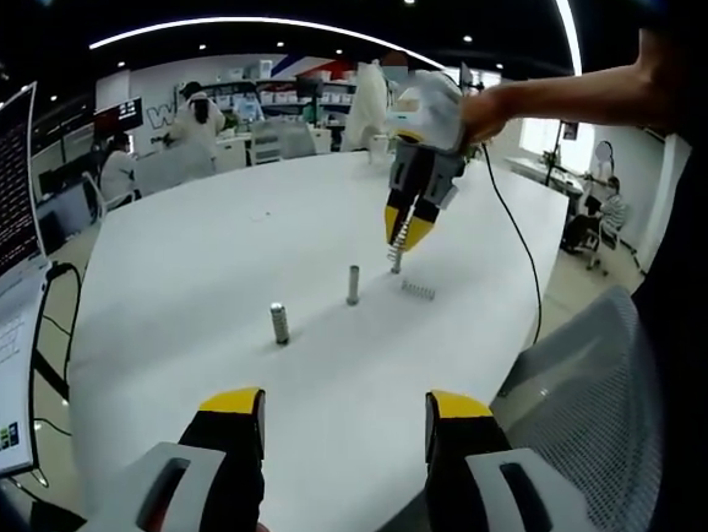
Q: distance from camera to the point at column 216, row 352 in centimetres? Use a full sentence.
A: The point at column 216, row 352 lies at roughly 26.7 cm from the camera.
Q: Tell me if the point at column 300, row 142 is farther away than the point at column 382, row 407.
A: Yes
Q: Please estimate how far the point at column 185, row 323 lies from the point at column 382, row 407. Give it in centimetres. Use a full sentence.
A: The actual distance between the point at column 185, row 323 and the point at column 382, row 407 is close to 27.8 cm.
